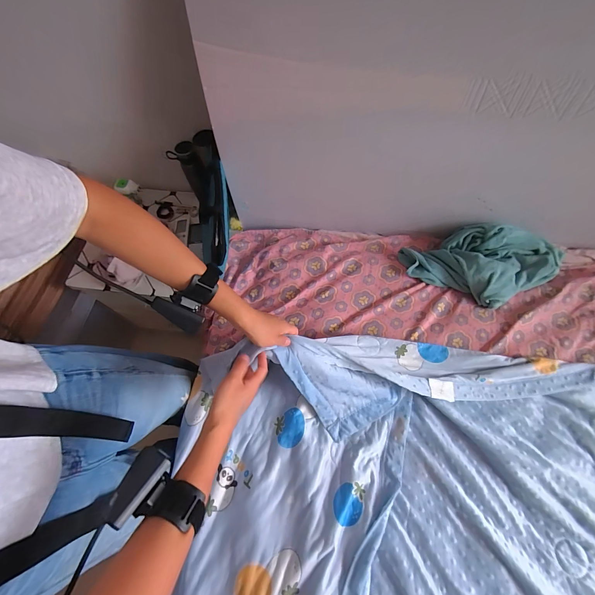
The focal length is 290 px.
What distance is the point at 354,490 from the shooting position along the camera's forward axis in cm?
56.8

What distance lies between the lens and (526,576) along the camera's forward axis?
508mm

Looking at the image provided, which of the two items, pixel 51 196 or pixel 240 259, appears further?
pixel 240 259

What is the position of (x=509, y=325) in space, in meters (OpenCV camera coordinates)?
(0.503, 0.066, 0.687)

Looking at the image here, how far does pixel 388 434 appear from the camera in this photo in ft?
2.04

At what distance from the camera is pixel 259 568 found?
53.0 cm

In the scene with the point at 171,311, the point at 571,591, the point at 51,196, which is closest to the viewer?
the point at 51,196

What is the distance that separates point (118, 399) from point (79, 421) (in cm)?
9.9

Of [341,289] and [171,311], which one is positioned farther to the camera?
[341,289]

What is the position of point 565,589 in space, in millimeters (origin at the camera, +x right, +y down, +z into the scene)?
(467, 507, 505)

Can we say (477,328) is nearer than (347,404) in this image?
No

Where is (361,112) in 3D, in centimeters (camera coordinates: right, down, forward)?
(14.5, -41.9, 65.8)

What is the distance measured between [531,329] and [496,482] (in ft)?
1.16

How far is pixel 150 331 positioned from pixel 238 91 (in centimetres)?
100.1

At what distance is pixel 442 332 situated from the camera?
0.70 m

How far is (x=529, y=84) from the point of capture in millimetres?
490

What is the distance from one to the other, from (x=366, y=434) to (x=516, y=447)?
0.30 m

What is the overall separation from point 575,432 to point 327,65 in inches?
34.63

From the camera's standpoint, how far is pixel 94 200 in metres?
0.30

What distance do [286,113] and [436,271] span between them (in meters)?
0.52

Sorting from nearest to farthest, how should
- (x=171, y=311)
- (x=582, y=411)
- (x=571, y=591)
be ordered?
1. (x=171, y=311)
2. (x=571, y=591)
3. (x=582, y=411)

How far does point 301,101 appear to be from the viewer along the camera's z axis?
2.043ft

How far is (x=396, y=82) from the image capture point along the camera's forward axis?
59.3 centimetres
